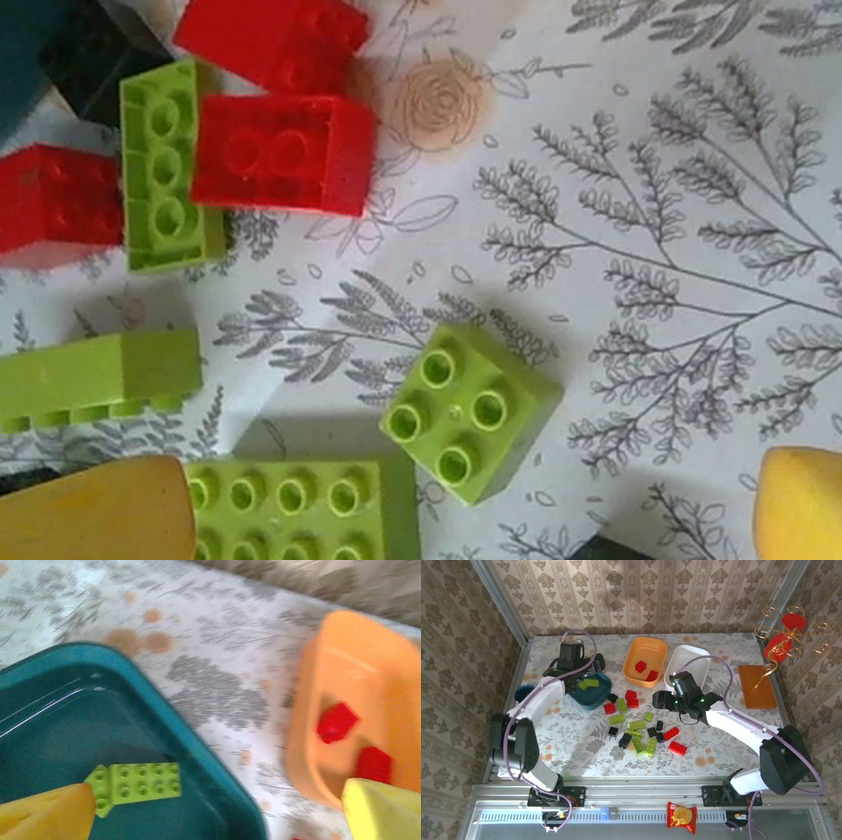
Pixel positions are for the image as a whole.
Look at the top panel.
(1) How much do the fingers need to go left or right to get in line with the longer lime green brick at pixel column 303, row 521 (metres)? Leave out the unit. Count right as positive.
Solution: -0.042
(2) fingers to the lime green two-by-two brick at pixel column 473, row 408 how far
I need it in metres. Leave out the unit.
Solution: 0.104
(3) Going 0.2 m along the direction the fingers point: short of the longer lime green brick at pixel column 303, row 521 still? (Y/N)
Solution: N
